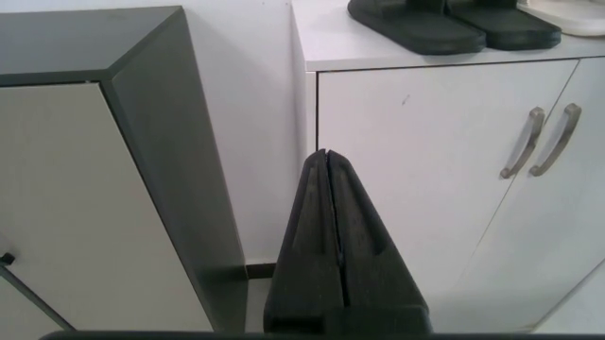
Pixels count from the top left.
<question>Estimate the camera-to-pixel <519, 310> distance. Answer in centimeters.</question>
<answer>64</answer>
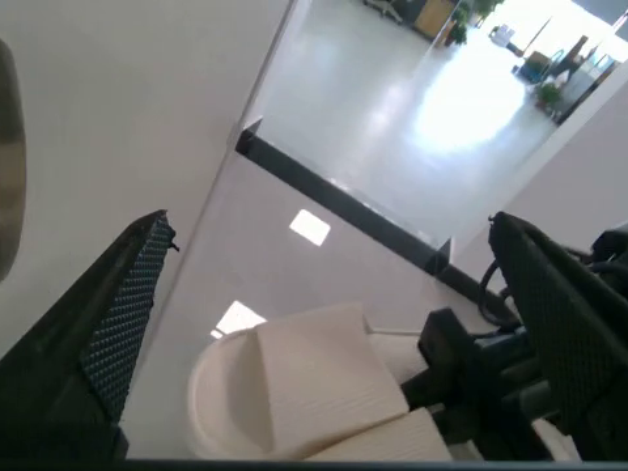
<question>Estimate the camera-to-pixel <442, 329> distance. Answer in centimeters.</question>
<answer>28</answer>
